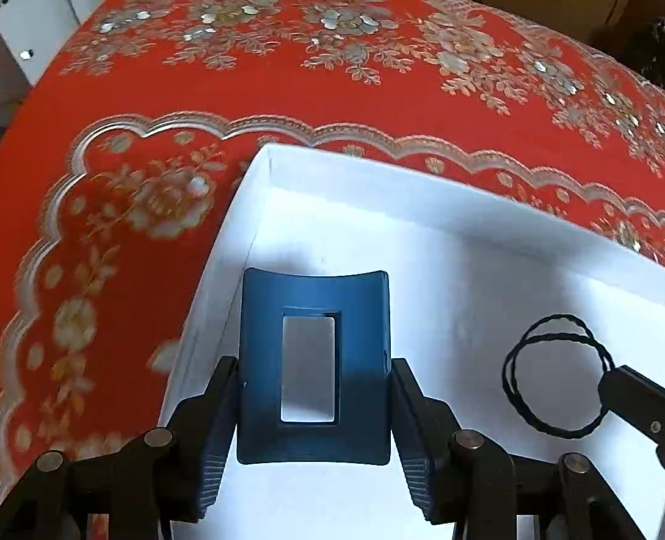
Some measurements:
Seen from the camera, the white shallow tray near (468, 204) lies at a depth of 7.0 in.
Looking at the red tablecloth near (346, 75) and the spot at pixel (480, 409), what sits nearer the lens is the spot at pixel (480, 409).
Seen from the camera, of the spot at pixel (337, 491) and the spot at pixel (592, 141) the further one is the spot at pixel (592, 141).
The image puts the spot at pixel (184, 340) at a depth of 5.1 in.
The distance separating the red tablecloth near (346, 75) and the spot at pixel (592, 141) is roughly 8.7 in.
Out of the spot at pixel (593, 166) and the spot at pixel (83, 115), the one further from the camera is the spot at pixel (593, 166).
